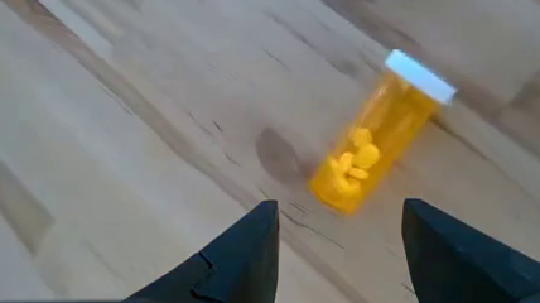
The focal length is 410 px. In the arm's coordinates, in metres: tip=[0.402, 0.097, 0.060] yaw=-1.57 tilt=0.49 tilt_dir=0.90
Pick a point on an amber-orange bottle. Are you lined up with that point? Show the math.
Amber-orange bottle: at (369, 152)
Going straight down, the gripper lands at: (393, 181)
Error right in the picture ≈ -0.009 m
Error up in the picture ≈ 0.012 m
Picture right, in the arm's axes = (cos(yaw), sin(yaw)) = (cos(-1.57), sin(-1.57)) = (0.001, -1.000)
Picture up, in the arm's axes = (-sin(yaw), cos(yaw)) = (1.000, 0.001)
Move = error right · picture right + error up · picture up = -0.009 · (0.001, -1.000) + 0.012 · (1.000, 0.001) = (0.012, 0.009) m
Target = tip + move = (0.402, 0.097) + (0.012, 0.009) = (0.414, 0.106) m
Distance to move = √(0.012² + 0.009²) = 0.015 m
Lined up (within 0.02 m)? 0.015 < 0.02, so yes
